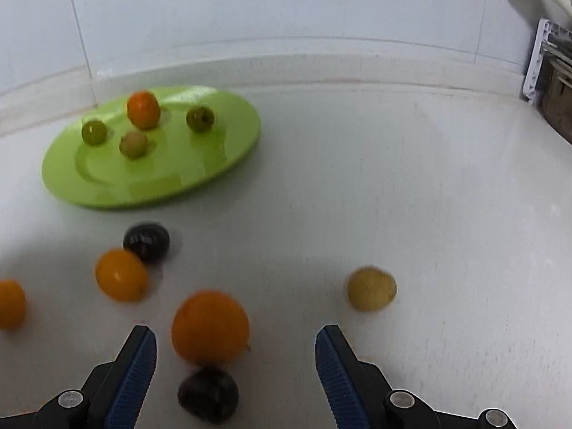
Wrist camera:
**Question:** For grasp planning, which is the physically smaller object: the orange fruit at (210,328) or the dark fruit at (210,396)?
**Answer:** dark fruit

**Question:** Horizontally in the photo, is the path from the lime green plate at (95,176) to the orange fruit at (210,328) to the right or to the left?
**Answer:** right

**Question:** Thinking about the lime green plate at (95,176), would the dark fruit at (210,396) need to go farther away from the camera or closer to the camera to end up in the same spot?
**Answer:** farther

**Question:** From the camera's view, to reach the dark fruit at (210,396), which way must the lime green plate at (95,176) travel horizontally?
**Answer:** right

